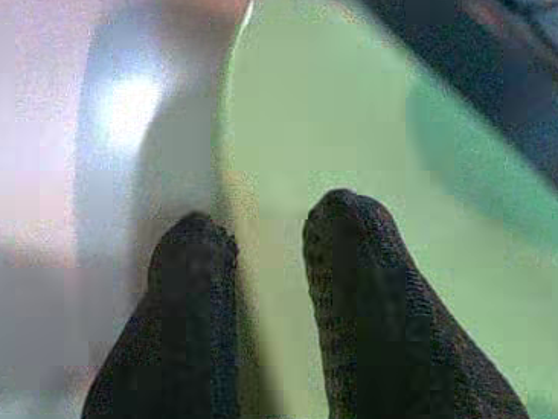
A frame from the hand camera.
Ranking the point at 95,99 and the point at 86,303 by distance from the camera, which comes out farther?
=> the point at 95,99
Ranking the point at 61,197 and the point at 397,278 by distance from the camera, which comes out farther?
=> the point at 61,197
Ranking the point at 394,116 and the point at 12,267 by distance from the camera, which comes out farther?
=> the point at 394,116
Could you estimate how far the point at 28,294 is from the camera?
=> 10.4 cm
